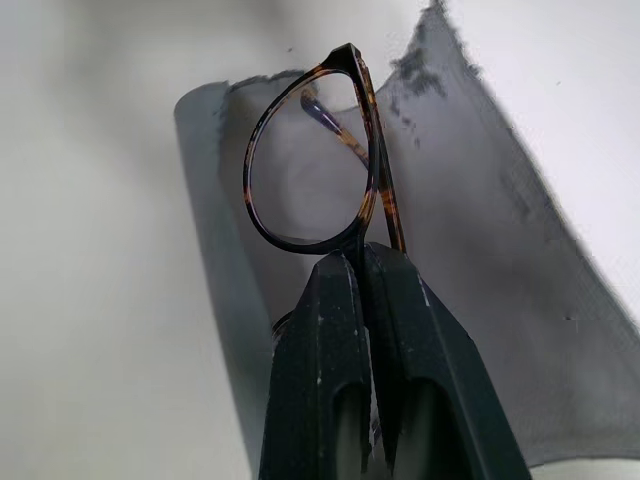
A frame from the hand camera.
**Question:** Which has more distance from the camera: the surface at x=42, y=76 or the surface at x=494, y=395?
**Answer:** surface at x=42, y=76

**Question:** Which object has the greater depth, the surface at x=315, y=128 or the surface at x=325, y=329?
**Answer:** surface at x=315, y=128

**Question:** Pick the nearer of the surface at x=408, y=147 and the surface at x=386, y=276.
**Answer:** surface at x=386, y=276

**Question:** Does the surface at x=336, y=260 lie beyond 20cm of the camera? Write 1 for yes and 0 for no.
**Answer:** 0

